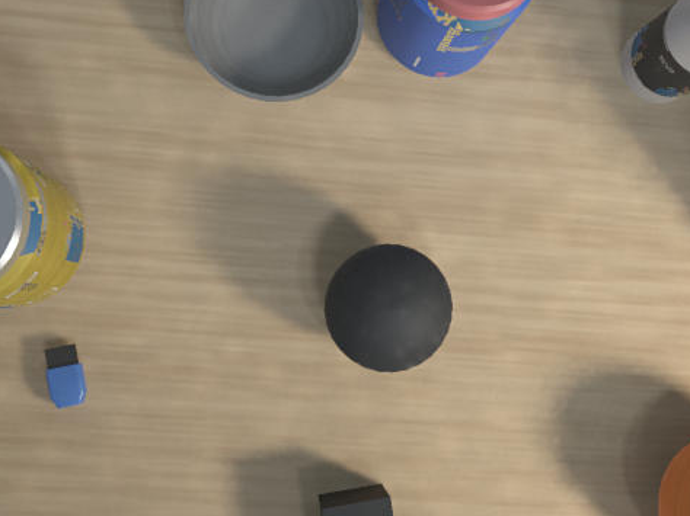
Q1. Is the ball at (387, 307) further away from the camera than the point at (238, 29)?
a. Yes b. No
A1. b

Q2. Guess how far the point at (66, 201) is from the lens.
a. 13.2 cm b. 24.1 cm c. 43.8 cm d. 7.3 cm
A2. c

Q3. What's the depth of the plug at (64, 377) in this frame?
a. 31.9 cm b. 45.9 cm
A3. b

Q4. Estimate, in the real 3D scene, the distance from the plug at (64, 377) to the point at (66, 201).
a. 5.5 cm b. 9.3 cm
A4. b

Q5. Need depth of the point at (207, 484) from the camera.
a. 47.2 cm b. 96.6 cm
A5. a

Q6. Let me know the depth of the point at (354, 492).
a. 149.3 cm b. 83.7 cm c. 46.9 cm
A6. c

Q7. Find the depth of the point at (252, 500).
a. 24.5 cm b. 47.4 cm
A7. b

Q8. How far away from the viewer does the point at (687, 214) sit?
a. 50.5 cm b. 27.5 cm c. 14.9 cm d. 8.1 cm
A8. a

